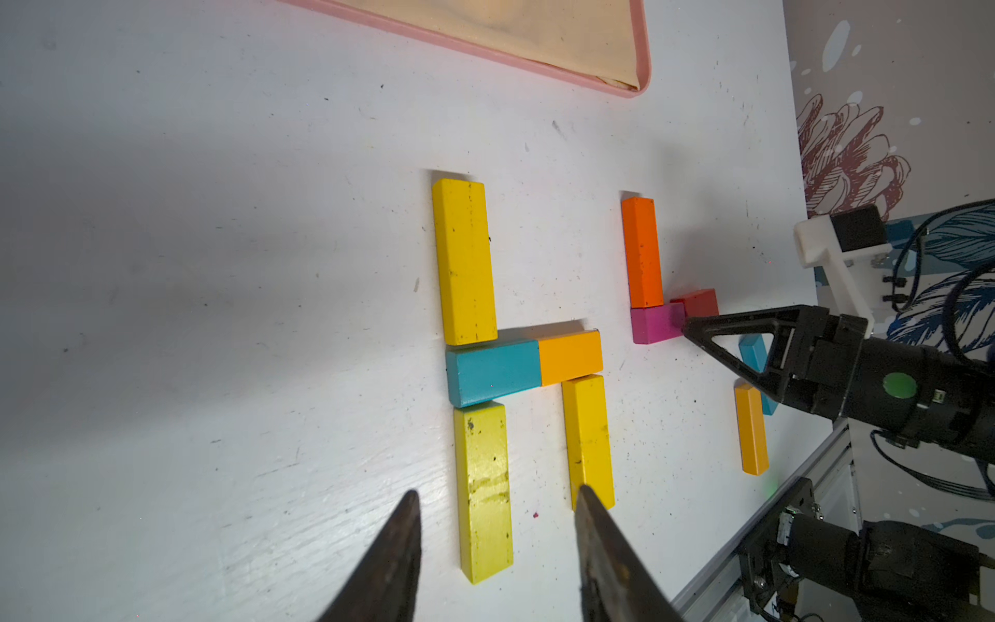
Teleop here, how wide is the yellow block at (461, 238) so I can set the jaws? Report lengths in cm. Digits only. 3.2
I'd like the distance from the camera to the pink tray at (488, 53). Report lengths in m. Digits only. 0.229
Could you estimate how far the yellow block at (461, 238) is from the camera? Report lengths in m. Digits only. 0.204
